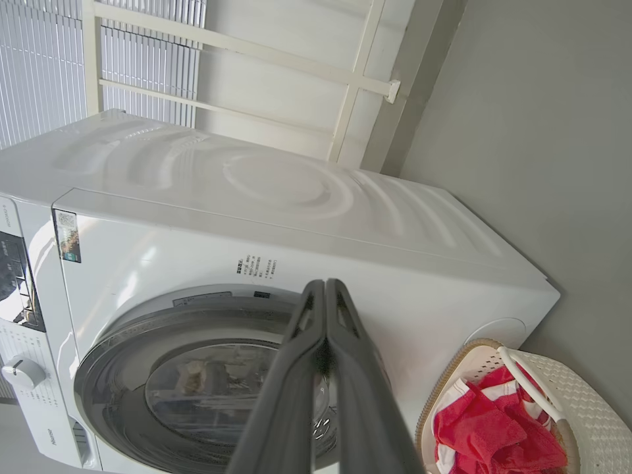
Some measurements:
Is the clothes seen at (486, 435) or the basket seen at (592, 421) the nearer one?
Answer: The basket is the nearer one.
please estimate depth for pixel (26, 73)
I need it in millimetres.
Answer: The depth is 1042 mm.
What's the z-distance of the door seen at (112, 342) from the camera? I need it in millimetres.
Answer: Looks like 393 mm.
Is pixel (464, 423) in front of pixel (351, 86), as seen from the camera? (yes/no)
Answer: Yes.
